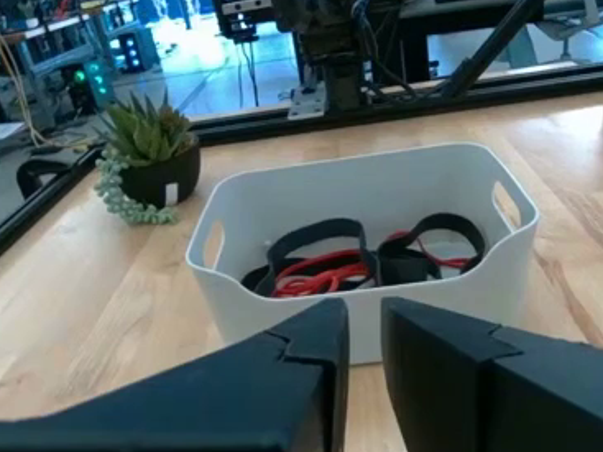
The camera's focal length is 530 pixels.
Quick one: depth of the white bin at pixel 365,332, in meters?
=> 0.300 meters.
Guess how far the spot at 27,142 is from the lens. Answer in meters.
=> The camera is 3.855 meters from the spot at 27,142.
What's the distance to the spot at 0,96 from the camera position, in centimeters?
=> 391.9 centimeters, roughly.
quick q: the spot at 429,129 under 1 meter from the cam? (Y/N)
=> Y.
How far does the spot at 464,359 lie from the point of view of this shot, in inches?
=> Close to 2.5 inches.
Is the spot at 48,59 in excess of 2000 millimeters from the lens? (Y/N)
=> Y.
